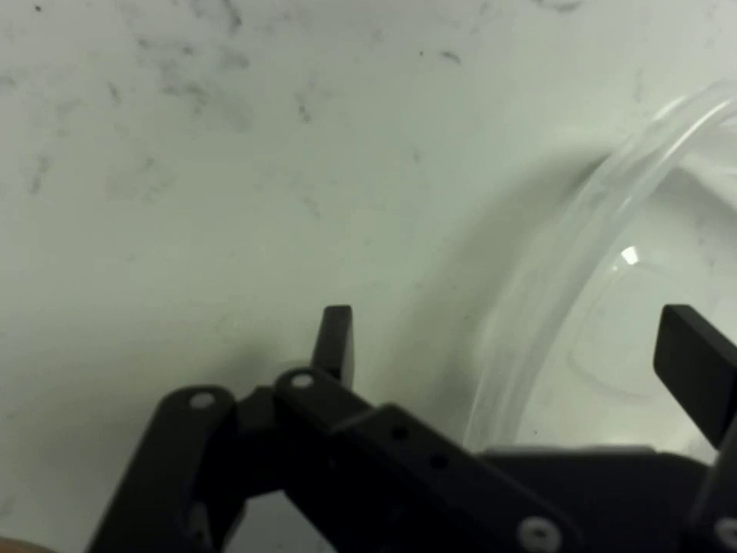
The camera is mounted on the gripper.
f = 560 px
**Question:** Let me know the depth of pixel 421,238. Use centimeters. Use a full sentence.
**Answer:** The distance between the lens and pixel 421,238 is 19.8 cm.

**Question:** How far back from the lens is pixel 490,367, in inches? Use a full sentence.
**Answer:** Relative to the camera, pixel 490,367 sits at a depth of 8.5 in.

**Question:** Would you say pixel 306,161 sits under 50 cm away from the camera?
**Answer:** Yes.

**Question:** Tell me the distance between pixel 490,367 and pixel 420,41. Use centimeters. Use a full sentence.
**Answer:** A straight line from pixel 490,367 to pixel 420,41 would be 12.1 cm long.

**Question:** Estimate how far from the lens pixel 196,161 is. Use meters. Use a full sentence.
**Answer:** The depth of pixel 196,161 is 0.177 m.

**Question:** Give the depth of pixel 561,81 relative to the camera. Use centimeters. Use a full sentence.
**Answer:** Pixel 561,81 is at a depth of 19.4 cm.

